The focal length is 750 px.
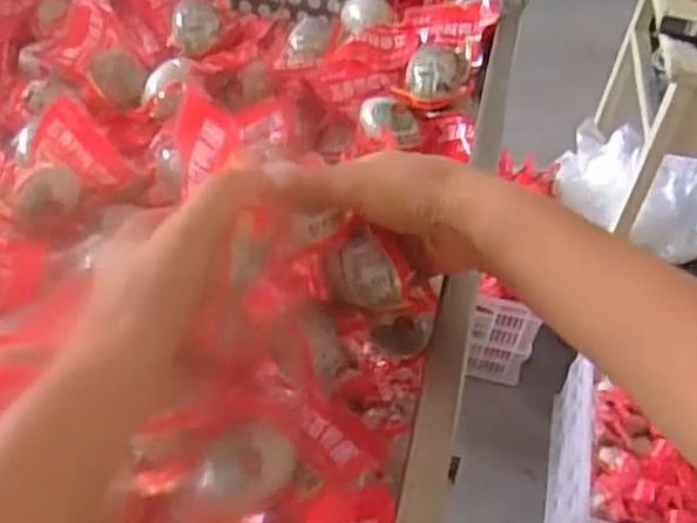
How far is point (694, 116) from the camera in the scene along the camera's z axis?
1.432 meters

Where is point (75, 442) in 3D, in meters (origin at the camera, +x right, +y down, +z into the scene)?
(-0.094, 0.062, 0.255)

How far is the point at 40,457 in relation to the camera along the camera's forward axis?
24.1cm

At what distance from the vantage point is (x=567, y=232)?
33.2 centimetres

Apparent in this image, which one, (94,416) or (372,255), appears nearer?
(94,416)

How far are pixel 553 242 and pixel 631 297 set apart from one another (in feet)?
0.138

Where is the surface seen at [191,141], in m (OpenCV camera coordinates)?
(-0.077, -0.059, 0.371)

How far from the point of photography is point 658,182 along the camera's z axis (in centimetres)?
165.6

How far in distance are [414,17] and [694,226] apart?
1.170 meters

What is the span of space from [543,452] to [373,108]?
127.6cm

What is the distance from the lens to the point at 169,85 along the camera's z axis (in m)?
0.646

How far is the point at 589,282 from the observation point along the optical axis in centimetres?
32.7

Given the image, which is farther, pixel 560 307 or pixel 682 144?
pixel 682 144

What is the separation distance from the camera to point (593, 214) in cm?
177.4

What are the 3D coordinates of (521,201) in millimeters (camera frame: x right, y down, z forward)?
(78, -27, 342)

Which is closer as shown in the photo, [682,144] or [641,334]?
[641,334]

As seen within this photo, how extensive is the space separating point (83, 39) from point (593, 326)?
0.531 meters

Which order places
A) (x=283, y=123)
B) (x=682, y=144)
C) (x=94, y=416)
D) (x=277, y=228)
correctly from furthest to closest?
(x=682, y=144) → (x=283, y=123) → (x=277, y=228) → (x=94, y=416)

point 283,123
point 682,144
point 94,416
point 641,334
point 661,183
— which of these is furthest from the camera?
point 661,183

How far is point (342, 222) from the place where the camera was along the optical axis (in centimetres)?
40.9

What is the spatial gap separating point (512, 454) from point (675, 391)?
152.2cm

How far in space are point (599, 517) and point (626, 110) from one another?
1072 mm

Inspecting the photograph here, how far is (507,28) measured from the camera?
2.089 ft
